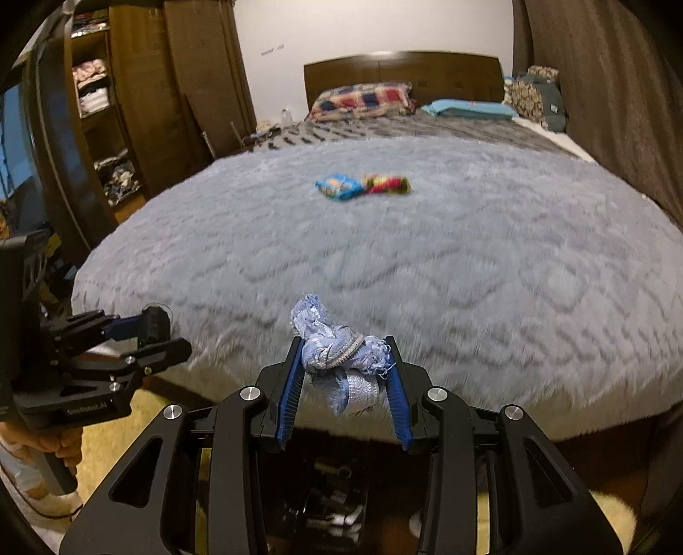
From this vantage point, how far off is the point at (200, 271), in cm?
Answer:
It's 29 cm away.
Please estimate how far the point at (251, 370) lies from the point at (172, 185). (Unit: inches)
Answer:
About 62 in.
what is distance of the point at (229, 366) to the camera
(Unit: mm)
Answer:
The camera is 246 mm from the point at (229, 366).
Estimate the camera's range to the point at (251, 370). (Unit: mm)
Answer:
Roughly 236 mm.
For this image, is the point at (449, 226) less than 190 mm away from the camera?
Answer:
No.
